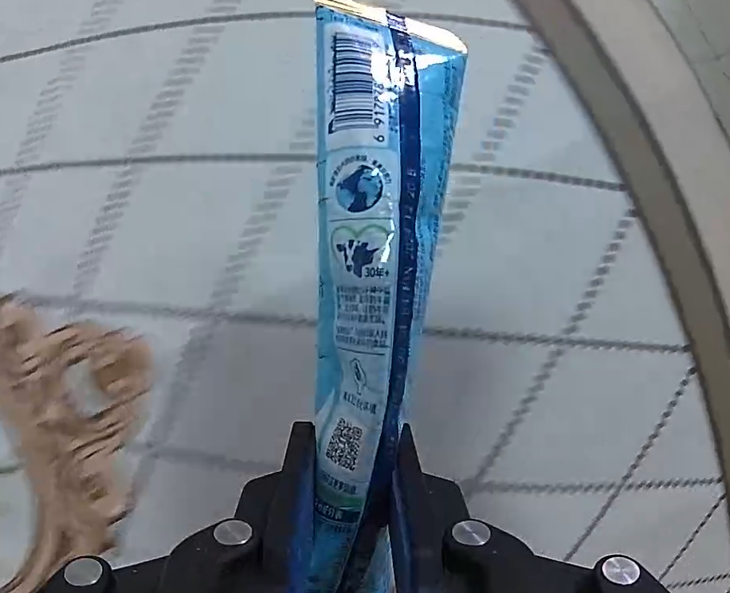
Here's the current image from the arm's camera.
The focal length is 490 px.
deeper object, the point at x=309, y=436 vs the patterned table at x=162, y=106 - the patterned table at x=162, y=106
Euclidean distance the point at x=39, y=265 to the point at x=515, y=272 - 0.192 metres
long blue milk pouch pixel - x=382, y=217
